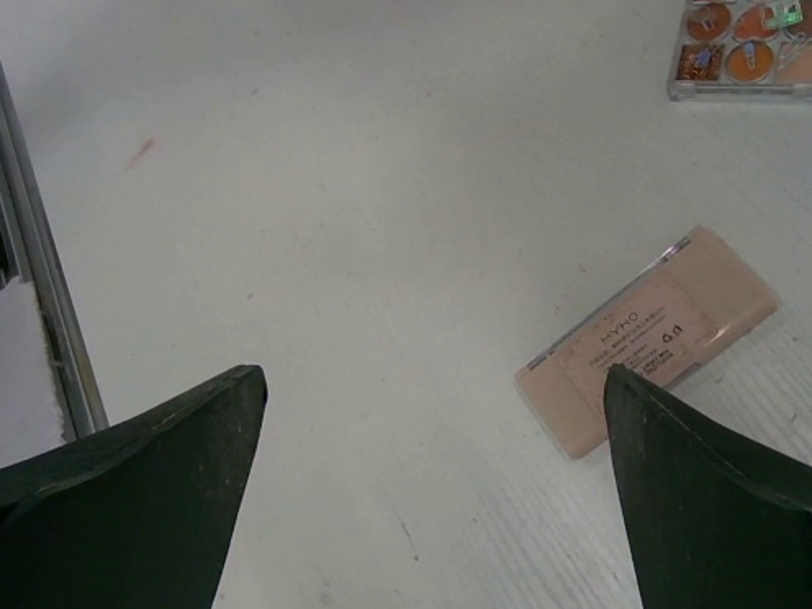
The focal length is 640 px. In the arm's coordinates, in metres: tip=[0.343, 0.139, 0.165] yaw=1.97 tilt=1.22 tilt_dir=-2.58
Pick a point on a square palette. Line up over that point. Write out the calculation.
Square palette: pixel (763, 7)
Spot straight below the gripper: (581, 442)
Error right in the image ≈ 0.093 m
Error up in the image ≈ 0.188 m
Image right, in the arm's axes = (cos(yaw), sin(yaw)) = (cos(1.97), sin(1.97)) = (-0.389, 0.921)
Image up, in the arm's axes = (-sin(yaw), cos(yaw)) = (-0.921, -0.389)
Move = error right × image right + error up × image up = 0.093 × (-0.389, 0.921) + 0.188 × (-0.921, -0.389) = (-0.209, 0.013) m
Target = tip + move = (0.343, 0.139) + (-0.209, 0.013) = (0.134, 0.152) m
Distance to move = √((-0.209)² + 0.013²) = 0.209 m
Already lined up (within 0.02 m)? 0.209 ≥ 0.02, so no
